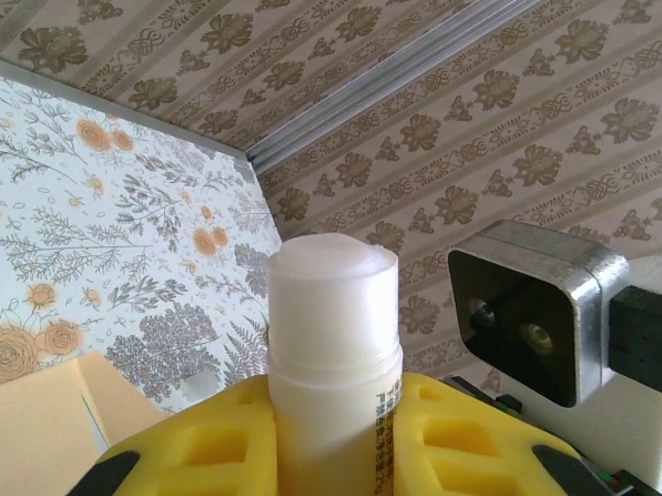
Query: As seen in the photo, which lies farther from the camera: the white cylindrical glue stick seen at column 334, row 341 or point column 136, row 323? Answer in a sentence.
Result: Comparing point column 136, row 323 and the white cylindrical glue stick seen at column 334, row 341, the more distant object is point column 136, row 323.
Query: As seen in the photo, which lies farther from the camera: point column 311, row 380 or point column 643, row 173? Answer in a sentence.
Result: Comparing point column 643, row 173 and point column 311, row 380, the more distant object is point column 643, row 173.
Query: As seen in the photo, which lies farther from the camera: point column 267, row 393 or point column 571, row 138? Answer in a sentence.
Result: Comparing point column 571, row 138 and point column 267, row 393, the more distant object is point column 571, row 138.
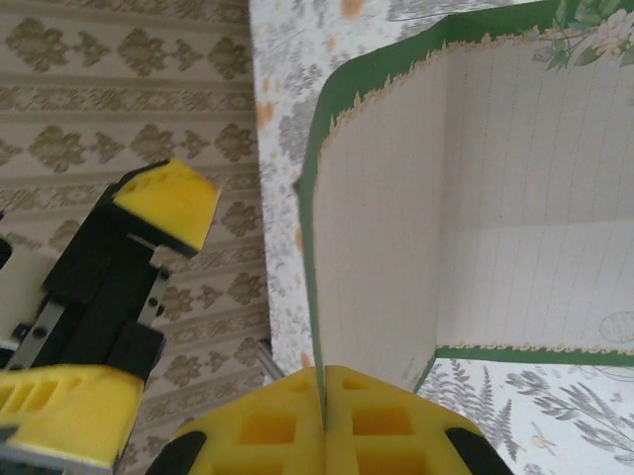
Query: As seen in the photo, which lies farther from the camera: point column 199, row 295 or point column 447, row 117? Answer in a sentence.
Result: Comparing point column 447, row 117 and point column 199, row 295, the more distant object is point column 199, row 295.
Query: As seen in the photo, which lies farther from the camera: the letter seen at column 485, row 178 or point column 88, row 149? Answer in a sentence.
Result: Comparing point column 88, row 149 and the letter seen at column 485, row 178, the more distant object is point column 88, row 149.
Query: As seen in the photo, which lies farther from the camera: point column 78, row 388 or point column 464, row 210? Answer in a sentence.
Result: Comparing point column 464, row 210 and point column 78, row 388, the more distant object is point column 464, row 210.
